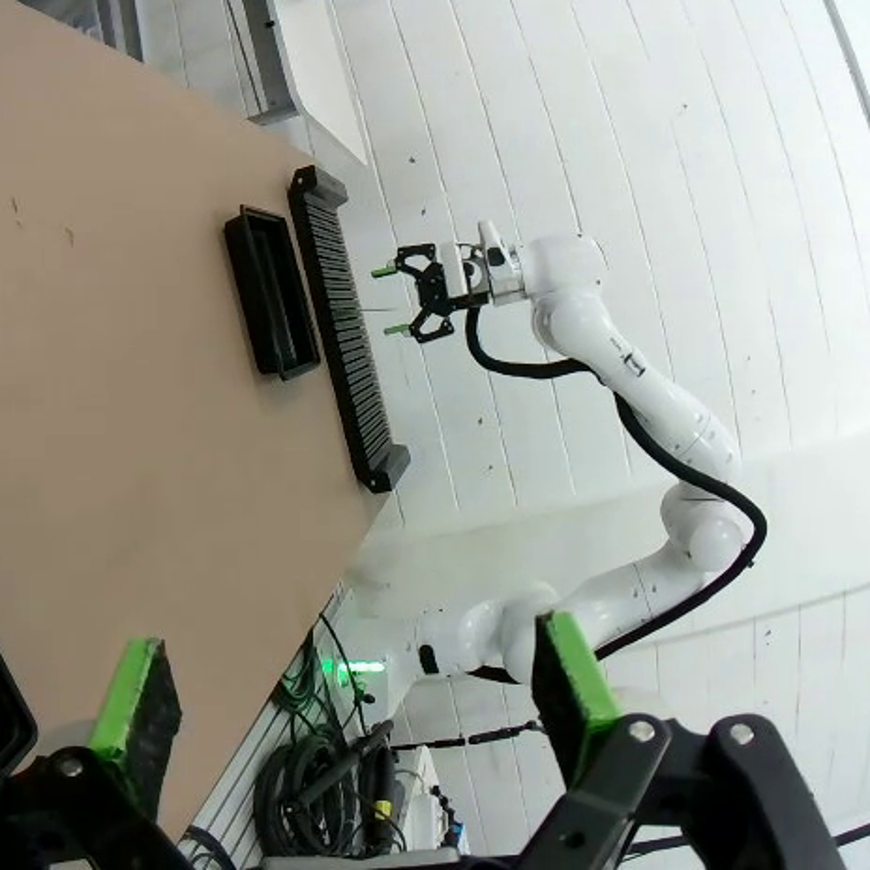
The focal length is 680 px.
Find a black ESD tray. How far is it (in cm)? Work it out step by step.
Pixel: (282, 359)
Opposite edges: (251, 208), (292, 376)
Apparent size = √((292 - 251)² + (376 - 208)²) = 173 px
Real size ≈ 18.8 cm
Depth = focal length × real size / apparent size = 680 × 18.8 / 173 = 73.9 cm
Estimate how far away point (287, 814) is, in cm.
78.2
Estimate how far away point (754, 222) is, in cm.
185.9
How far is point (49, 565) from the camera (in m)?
0.346
